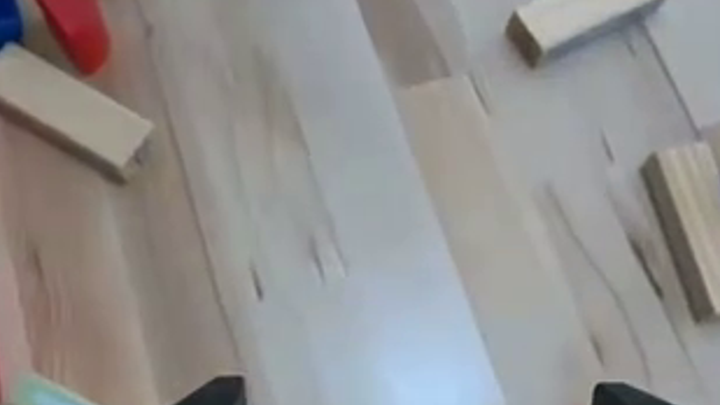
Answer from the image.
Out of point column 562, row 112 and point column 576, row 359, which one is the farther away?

Point column 562, row 112.

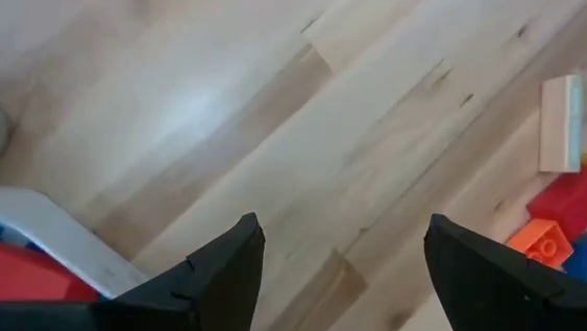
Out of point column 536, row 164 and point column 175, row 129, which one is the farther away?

Point column 536, row 164.

